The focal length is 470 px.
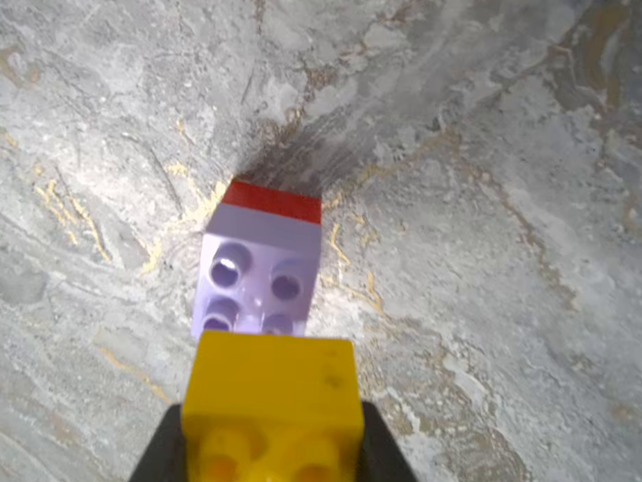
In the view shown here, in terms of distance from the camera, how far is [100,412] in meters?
0.20

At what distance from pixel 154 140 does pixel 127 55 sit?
0.089ft

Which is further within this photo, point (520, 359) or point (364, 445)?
point (520, 359)

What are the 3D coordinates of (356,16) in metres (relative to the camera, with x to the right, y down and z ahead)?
(0.010, -0.063, 0.134)

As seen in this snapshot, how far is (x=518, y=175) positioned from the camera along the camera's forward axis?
6.08 inches

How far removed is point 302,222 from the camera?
0.458 feet

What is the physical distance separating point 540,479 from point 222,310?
152mm

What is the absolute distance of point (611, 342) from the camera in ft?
0.59

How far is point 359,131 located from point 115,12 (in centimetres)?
8.4

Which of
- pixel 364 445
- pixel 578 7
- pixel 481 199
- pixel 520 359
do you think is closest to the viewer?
pixel 364 445

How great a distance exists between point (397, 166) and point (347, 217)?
0.076 ft

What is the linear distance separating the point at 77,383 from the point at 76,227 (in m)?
0.07

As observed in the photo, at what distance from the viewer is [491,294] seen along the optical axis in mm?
172

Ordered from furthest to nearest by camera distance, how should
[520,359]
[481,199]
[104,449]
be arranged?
[104,449] → [520,359] → [481,199]

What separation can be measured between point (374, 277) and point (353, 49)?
74 mm

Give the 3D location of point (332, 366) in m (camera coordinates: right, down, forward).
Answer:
(0.002, 0.022, 0.094)

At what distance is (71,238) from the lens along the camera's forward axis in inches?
6.45

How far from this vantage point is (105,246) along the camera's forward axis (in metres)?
0.17

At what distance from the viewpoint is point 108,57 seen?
0.14 m

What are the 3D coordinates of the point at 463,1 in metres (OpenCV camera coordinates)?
(0.041, -0.066, 0.133)

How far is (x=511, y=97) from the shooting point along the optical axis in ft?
0.47

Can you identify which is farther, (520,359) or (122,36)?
(520,359)

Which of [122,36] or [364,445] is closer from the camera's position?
[364,445]
